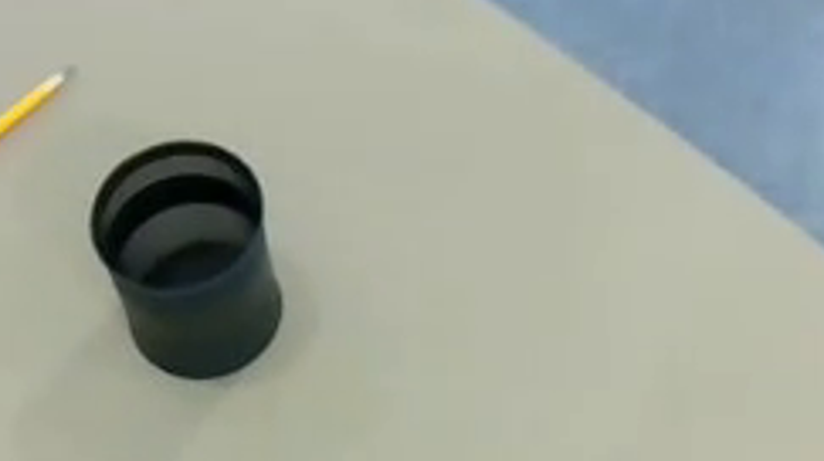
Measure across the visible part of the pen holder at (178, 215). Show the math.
Physical size ≈ 11.9 cm
Edge pixels: (148, 149), (240, 364)
Apparent size = √((240 - 148)² + (364 - 149)²) = 234 px
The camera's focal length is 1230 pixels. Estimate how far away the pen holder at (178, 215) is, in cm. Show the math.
Distance = focal length · physical size / apparent size = 1230 · 11.9 / 234 = 62.6 cm
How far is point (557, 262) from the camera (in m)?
0.65
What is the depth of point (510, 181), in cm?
67.2
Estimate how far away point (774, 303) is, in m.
0.62
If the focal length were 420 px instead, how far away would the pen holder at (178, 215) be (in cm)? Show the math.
Distance = focal length · physical size / apparent size = 420 · 11.9 / 234 = 21.4 cm
